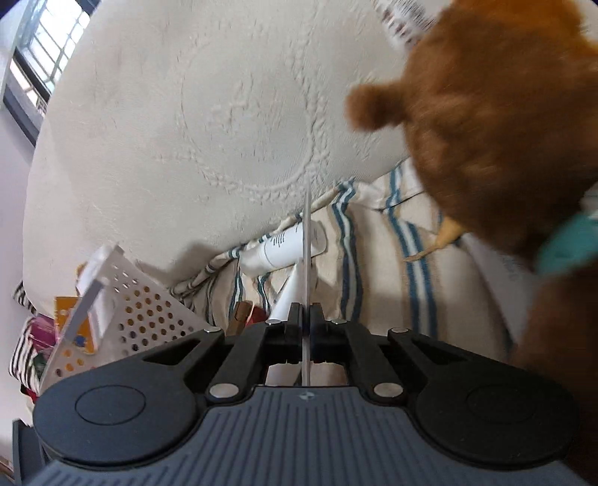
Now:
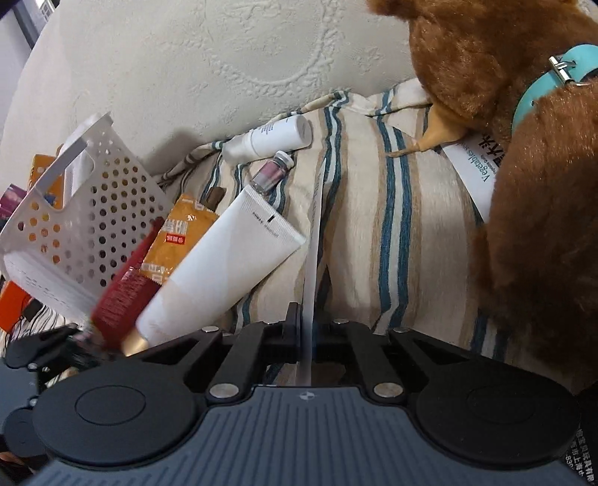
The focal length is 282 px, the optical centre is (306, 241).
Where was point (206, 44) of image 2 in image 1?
[195, 156]
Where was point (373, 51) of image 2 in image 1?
[368, 133]
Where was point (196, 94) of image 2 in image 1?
[200, 207]
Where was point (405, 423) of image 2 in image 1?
on the gripper
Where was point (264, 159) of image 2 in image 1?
[282, 269]
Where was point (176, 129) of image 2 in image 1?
[190, 241]
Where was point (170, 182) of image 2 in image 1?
[196, 290]
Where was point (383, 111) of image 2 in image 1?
[393, 202]
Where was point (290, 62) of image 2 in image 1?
[285, 163]
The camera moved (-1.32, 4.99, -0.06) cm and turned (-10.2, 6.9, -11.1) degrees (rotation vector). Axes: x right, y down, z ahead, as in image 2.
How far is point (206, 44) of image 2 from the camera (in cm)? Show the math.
Same point in image 1: (195, 156)
Lens distortion: too large to triangulate
Depth by eye ~ 21.5 cm
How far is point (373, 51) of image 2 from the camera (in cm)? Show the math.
Same point in image 1: (368, 133)
Lens distortion: too large to triangulate
Depth by eye ~ 19.2 cm
